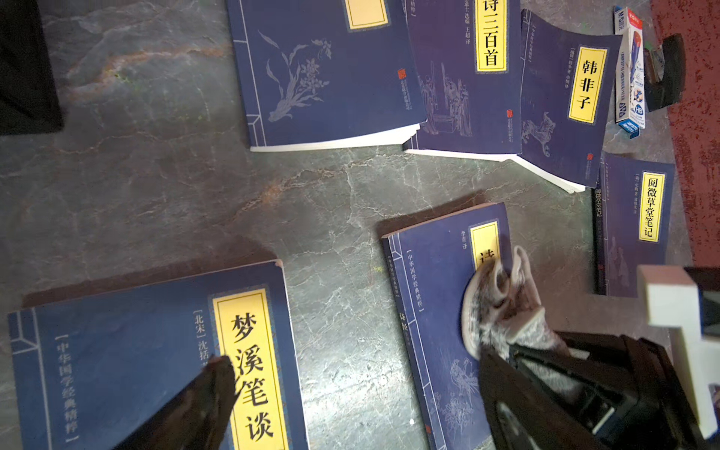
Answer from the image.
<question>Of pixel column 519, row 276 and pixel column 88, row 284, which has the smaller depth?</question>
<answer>pixel column 88, row 284</answer>
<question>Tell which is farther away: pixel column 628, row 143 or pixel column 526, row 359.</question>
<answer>pixel column 628, row 143</answer>
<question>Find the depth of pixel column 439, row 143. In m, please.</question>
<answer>approximately 0.235m</answer>
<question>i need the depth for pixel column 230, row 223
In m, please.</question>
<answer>approximately 0.170m</answer>
